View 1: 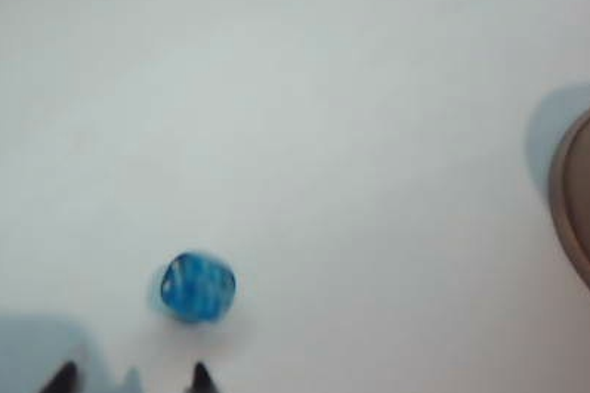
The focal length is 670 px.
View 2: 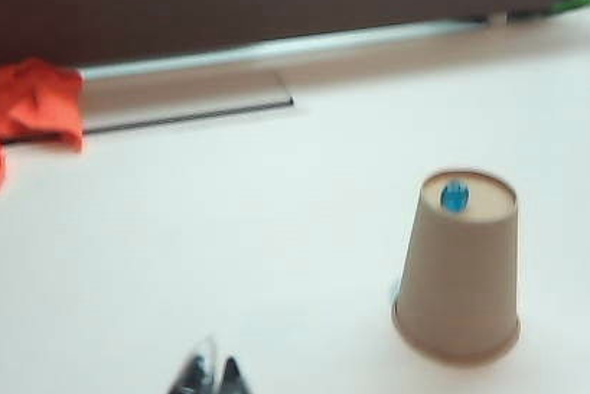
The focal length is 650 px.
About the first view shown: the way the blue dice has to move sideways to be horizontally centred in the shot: right.
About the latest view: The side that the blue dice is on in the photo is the right.
